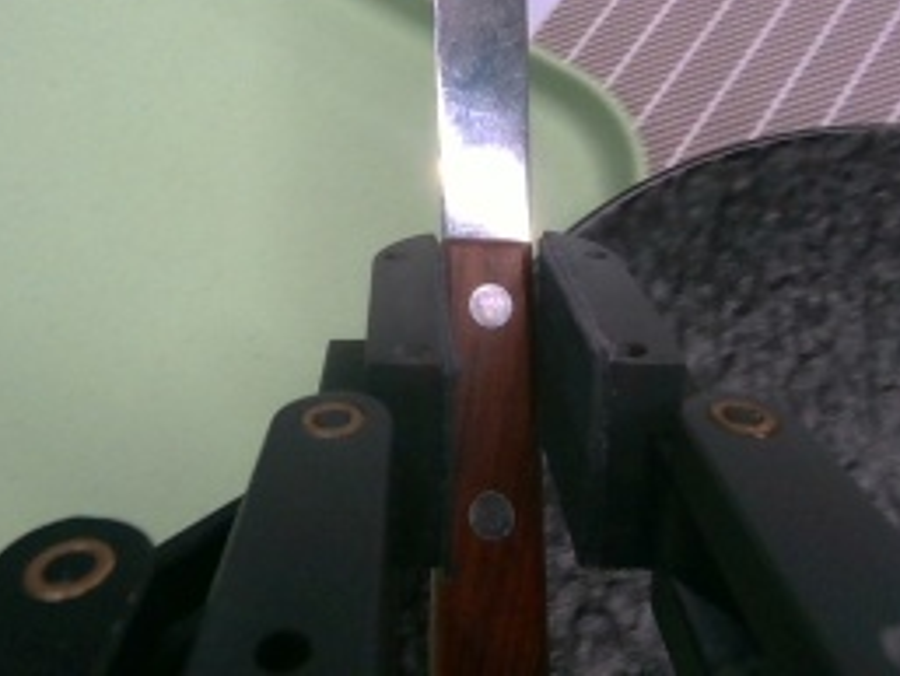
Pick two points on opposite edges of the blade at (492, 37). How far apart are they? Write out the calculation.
Real size ≈ 1.2 cm
Opposite edges: (435, 39), (526, 37)
Size in the image = √((526 − 435)² + (39 − 37)²) = 91 px
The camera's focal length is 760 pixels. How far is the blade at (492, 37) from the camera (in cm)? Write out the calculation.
Distance = focal length × real size ÷ size in the image = 760 × 1.2 ÷ 91 = 10.0 cm
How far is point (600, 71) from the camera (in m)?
0.20
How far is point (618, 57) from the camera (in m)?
0.20
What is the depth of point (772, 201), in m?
0.16
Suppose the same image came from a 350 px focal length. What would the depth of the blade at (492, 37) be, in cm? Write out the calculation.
Distance = focal length × real size ÷ size in the image = 350 × 1.2 ÷ 91 = 4.6 cm
